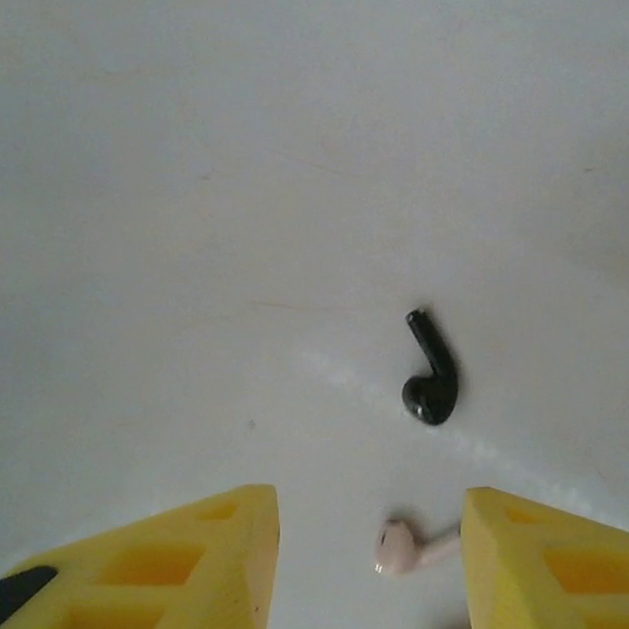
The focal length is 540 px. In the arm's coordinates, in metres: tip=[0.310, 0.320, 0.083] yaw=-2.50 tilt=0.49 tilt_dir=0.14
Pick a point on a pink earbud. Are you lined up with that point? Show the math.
Pink earbud: at (397, 548)
Spot straight below the gripper: (470, 387)
Gap right in the picture ≈ -0.018 m
Gap up in the picture ≈ -0.055 m
Picture right, in the arm's axes = (cos(yaw), sin(yaw)) = (cos(-2.50), sin(-2.50)) = (-0.801, -0.598)
Picture up, in the arm's axes = (-sin(yaw), cos(yaw)) = (0.598, -0.801)
Move = gap right × picture right + gap up × picture up = -0.018 × (-0.801, -0.598) + (-0.055) × (0.598, -0.801) = (-0.018, 0.055) m
New position = tip + move = (0.310, 0.320) + (-0.018, 0.055) = (0.292, 0.375) m
Length of the move = √((-0.018)² + 0.055²) = 0.058 m
Lined up (within 0.02 m)? 0.058 ≥ 0.02, so no
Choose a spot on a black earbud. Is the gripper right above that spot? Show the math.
Black earbud: at (439, 391)
Spot straight below the gripper: (470, 387)
Gap right in the picture ≈ -0.008 m
Gap up in the picture ≈ 0.000 m
Picture right, in the arm's axes = (cos(yaw), sin(yaw)) = (cos(-2.50), sin(-2.50)) = (-0.801, -0.598)
Picture up, in the arm's axes = (-sin(yaw), cos(yaw)) = (0.598, -0.801)
Move = gap right × picture right + gap up × picture up = -0.008 × (-0.801, -0.598) + 0.000 × (0.598, -0.801) = (0.006, 0.005) m
New position = tip + move = (0.310, 0.320) + (0.006, 0.005) = (0.316, 0.325) m
Length of the move = √(0.006² + 0.005²) = 0.008 m
Lined up (within 0.02 m)? 0.008 < 0.02, so yes
